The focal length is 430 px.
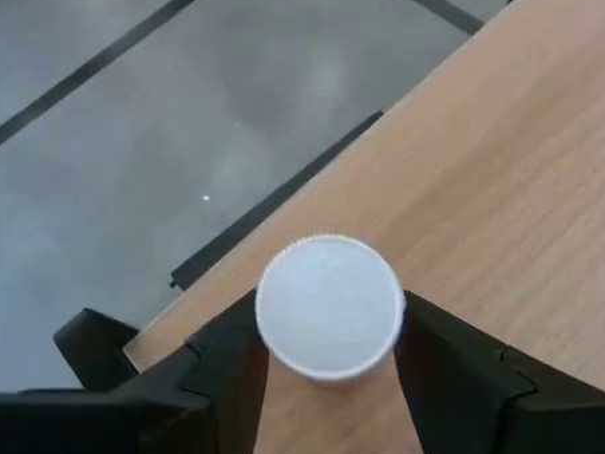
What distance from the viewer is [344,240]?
8.1 centimetres

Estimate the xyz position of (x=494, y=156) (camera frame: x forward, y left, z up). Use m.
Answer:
(0.154, -0.068, 0.025)

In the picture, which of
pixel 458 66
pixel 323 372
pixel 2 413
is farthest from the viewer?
pixel 458 66

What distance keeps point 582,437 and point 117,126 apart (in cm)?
150.1

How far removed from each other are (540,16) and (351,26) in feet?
4.47

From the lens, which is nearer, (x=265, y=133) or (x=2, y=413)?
(x=2, y=413)

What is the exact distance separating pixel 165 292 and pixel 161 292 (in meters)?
0.01

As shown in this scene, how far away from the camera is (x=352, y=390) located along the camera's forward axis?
0.434 ft

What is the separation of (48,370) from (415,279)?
1236 millimetres

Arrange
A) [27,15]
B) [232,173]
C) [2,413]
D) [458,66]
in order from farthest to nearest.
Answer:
[27,15] → [232,173] → [458,66] → [2,413]

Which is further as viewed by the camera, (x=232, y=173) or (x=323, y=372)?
(x=232, y=173)

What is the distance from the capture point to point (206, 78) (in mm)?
1404

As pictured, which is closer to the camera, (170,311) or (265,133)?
(170,311)

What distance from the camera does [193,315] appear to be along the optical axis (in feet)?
0.47

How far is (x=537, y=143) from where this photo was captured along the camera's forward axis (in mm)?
154

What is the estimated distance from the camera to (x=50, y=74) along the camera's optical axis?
1485 millimetres

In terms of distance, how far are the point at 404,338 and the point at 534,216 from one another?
83 millimetres

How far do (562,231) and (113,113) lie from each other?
4.834 ft

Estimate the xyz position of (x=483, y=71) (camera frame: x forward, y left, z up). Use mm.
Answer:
(165, -69, 59)

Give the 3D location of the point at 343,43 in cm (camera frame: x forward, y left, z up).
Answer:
(138.6, -12.9, 58.2)

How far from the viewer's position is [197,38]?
1473mm

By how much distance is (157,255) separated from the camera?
1.19 meters

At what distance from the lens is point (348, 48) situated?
54.17 inches
